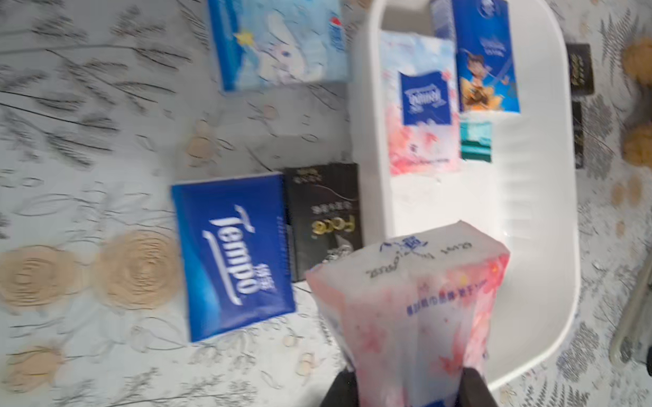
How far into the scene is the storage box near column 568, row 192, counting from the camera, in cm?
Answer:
23.8 cm
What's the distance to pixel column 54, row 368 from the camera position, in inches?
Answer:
7.9 in
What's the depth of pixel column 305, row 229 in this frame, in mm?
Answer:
213 mm
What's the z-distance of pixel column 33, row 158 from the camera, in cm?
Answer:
19.4 cm
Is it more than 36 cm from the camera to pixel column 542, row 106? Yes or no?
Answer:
no
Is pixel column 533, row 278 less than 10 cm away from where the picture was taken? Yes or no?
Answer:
no
